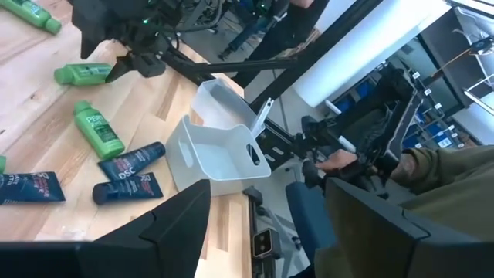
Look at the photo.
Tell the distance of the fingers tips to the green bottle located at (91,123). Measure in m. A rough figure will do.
Distance is 0.36m.
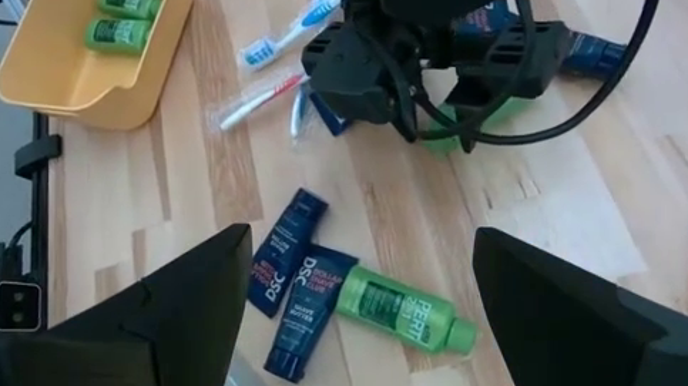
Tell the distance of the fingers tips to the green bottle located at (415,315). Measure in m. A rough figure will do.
Distance is 0.23m.
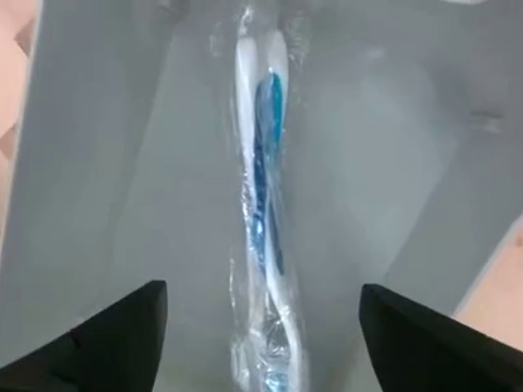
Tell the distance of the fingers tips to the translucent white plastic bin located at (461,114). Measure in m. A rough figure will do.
Distance is 0.11m.
